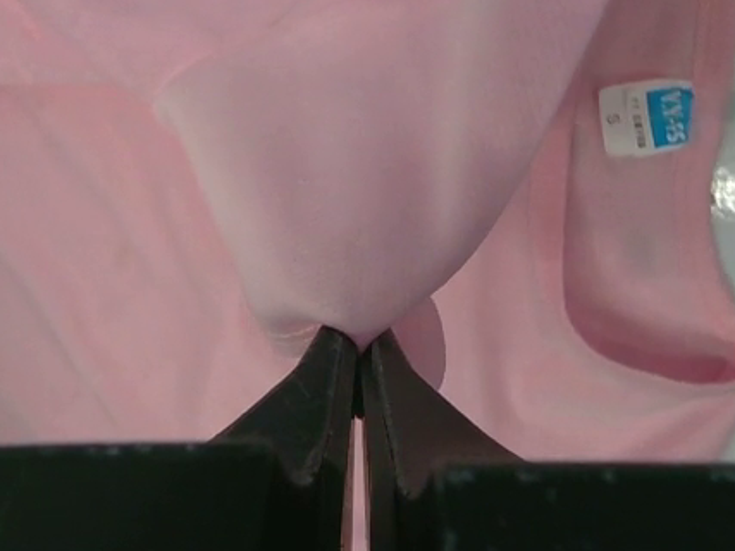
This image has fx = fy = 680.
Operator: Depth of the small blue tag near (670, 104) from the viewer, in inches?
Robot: Around 8.9 in.
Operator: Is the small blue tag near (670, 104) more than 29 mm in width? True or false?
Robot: False.
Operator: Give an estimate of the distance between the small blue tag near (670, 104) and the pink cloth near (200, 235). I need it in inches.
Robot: Around 8.3 in.
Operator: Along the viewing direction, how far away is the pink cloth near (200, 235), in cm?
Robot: Around 32.5 cm.
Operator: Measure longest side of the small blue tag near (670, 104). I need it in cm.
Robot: Around 2.0 cm.
